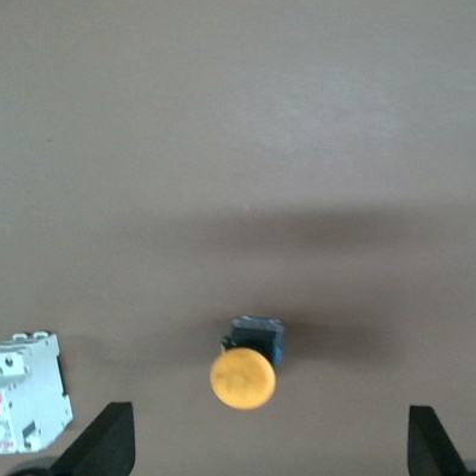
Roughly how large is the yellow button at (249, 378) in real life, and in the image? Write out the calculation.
Real size ≈ 3.9 cm
Endpoints: (211, 378), (275, 378)
Size in the image = 275 - 211 = 64 px
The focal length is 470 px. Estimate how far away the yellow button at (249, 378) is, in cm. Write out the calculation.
Depth = focal length · real size / size in the image = 470 · 3.9 / 64 = 28.6 cm
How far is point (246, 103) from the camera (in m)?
0.329
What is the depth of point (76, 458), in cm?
11.6
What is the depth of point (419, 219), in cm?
33.9
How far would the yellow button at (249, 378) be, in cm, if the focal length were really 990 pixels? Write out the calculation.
Depth = focal length · real size / size in the image = 990 · 3.9 / 64 = 60.3 cm
